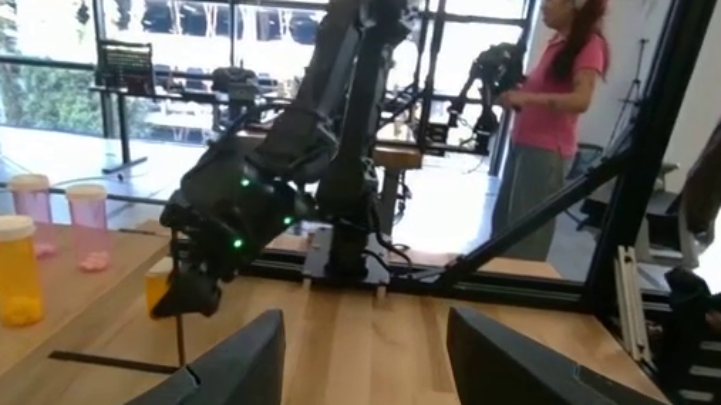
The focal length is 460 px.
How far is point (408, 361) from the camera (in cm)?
51.7
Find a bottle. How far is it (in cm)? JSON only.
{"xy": [3, 230], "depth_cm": 24.3}
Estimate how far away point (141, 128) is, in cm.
415.7
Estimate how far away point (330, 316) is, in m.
0.60
